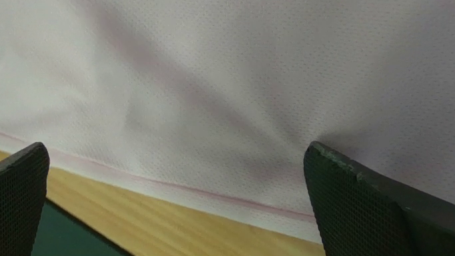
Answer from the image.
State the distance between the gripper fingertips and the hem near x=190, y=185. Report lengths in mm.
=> about 38 millimetres
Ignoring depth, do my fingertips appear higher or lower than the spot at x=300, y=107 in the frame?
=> lower
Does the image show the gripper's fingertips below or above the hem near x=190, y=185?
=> above
